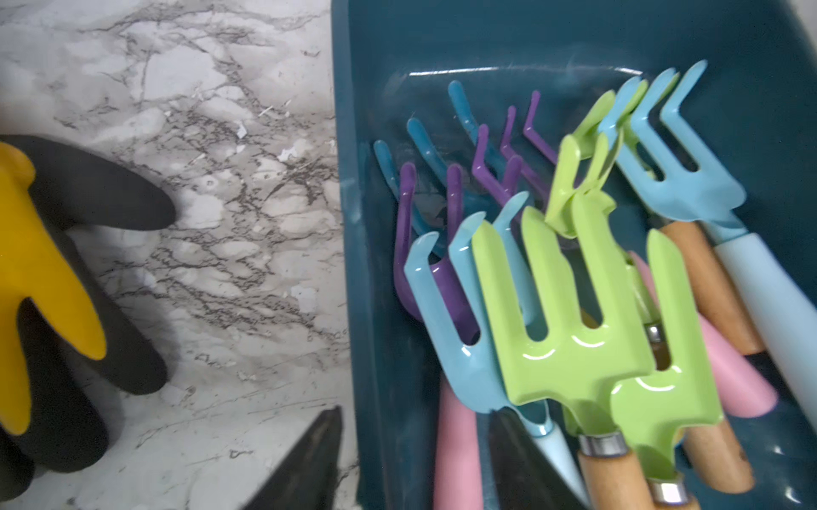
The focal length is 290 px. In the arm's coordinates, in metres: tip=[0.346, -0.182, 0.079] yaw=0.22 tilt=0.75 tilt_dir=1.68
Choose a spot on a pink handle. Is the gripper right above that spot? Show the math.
Pink handle: at (747, 394)
Going straight down, the gripper lands at: (400, 391)
Error right in the picture ≈ 0.185 m
Error up in the picture ≈ 0.000 m
Picture right, in the arm's axes = (cos(yaw), sin(yaw)) = (cos(0.22), sin(0.22)) = (0.976, 0.218)
Picture up, in the arm's axes = (-sin(yaw), cos(yaw)) = (-0.218, 0.976)
Move = error right × picture right + error up × picture up = 0.185 × (0.976, 0.218) + 0.000 × (-0.218, 0.976) = (0.181, 0.040) m
Goal = tip + move = (0.346, -0.182) + (0.181, 0.040) = (0.527, -0.142) m
Distance to move = √(0.181² + 0.040²) = 0.185 m
Lined up (within 0.02 m)? 0.185 ≥ 0.02, so no
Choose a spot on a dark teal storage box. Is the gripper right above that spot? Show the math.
Dark teal storage box: at (563, 48)
Going straight down, the gripper lands at: (400, 391)
Error right in the picture ≈ 0.111 m
Error up in the picture ≈ 0.211 m
Picture right, in the arm's axes = (cos(yaw), sin(yaw)) = (cos(0.22), sin(0.22)) = (0.976, 0.218)
Picture up, in the arm's axes = (-sin(yaw), cos(yaw)) = (-0.218, 0.976)
Move = error right × picture right + error up × picture up = 0.111 × (0.976, 0.218) + 0.211 × (-0.218, 0.976) = (0.062, 0.230) m
Goal = tip + move = (0.346, -0.182) + (0.062, 0.230) = (0.408, 0.048) m
Distance to move = √(0.062² + 0.230²) = 0.238 m
Lined up (within 0.02 m)? 0.238 ≥ 0.02, so no
